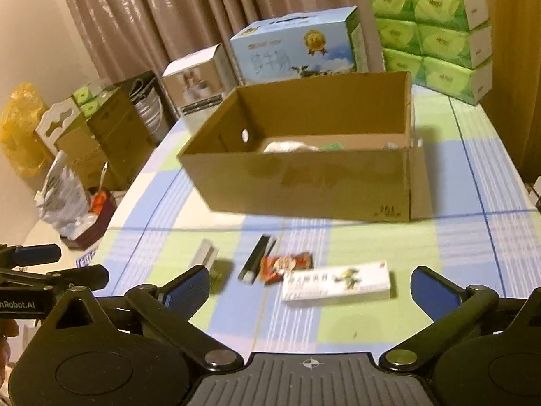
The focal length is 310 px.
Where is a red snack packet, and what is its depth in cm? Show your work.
Location: (273, 267)
Edges: (259, 271), (312, 264)
Apparent span = sqrt((312 - 259)**2 + (271 - 264)**2) = 53 px
True span ~ 7.2 cm
Depth = focal length * true span / apparent span = 310 * 7.2 / 53 = 42.1 cm
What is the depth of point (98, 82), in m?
1.231
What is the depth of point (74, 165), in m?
1.087
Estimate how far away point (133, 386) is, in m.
0.042
